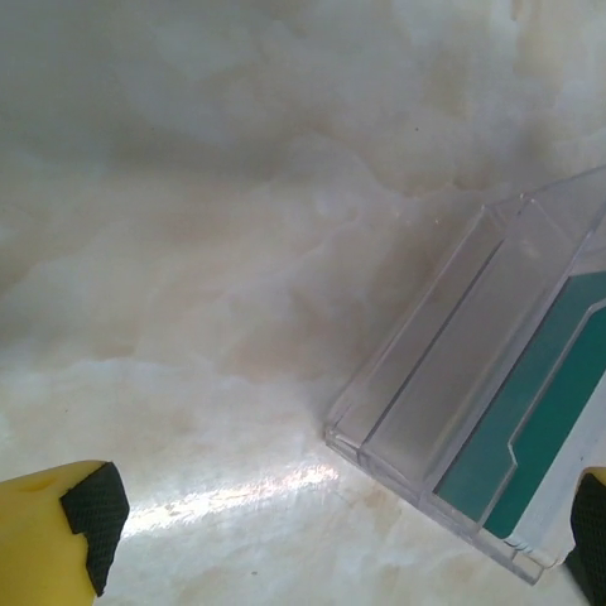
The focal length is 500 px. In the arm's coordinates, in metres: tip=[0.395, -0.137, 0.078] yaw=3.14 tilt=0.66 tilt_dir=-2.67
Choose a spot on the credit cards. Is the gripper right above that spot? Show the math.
Credit cards: at (566, 393)
Going straight down, the gripper lands at: (224, 394)
Gap right in the image: about 0.074 m
Gap up in the image: about 0.004 m
Image right, in the arm's axes = (cos(yaw), sin(yaw)) = (cos(3.14), sin(3.14)) = (-1.000, 0.002)
Image up, in the arm's axes = (-sin(yaw), cos(yaw)) = (-0.002, -1.000)
Move = gap right * image right + gap up * image up = 0.074 * (-1.000, 0.002) + 0.004 * (-0.002, -1.000) = (-0.074, -0.004) m
Target = tip + move = (0.395, -0.137) + (-0.074, -0.004) = (0.321, -0.141) m
Distance to move = sqrt((-0.074)^2 + (-0.004)^2) = 0.074 m
Lined up (within 0.02 m)? 0.074 >= 0.02, so no
